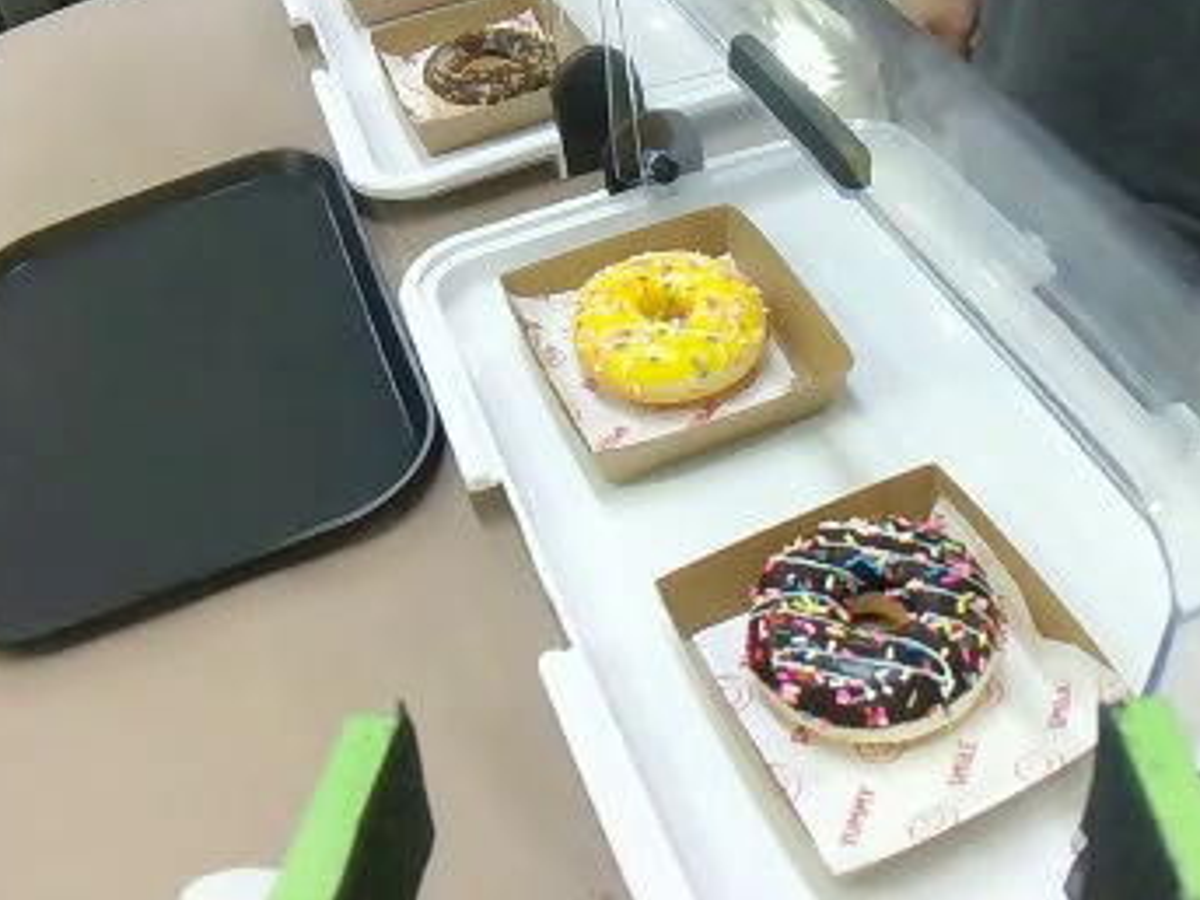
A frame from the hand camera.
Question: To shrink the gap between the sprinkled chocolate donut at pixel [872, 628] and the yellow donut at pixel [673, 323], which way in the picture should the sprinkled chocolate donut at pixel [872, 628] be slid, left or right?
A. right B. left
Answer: B.

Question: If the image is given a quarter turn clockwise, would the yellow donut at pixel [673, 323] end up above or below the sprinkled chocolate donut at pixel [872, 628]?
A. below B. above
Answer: B.

